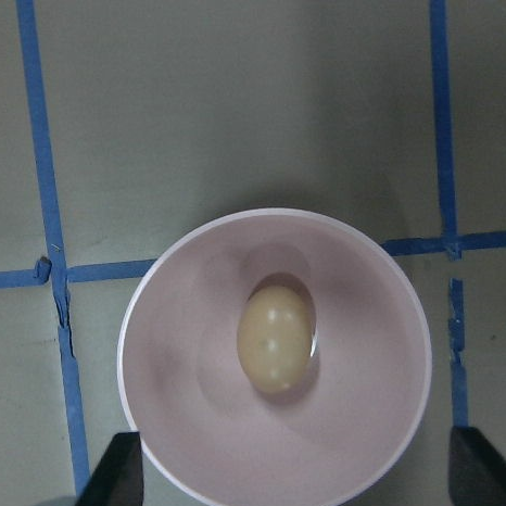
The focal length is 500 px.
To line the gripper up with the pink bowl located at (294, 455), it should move 10 mm to the right and 59 mm down.
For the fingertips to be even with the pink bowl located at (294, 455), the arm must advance 107 mm.
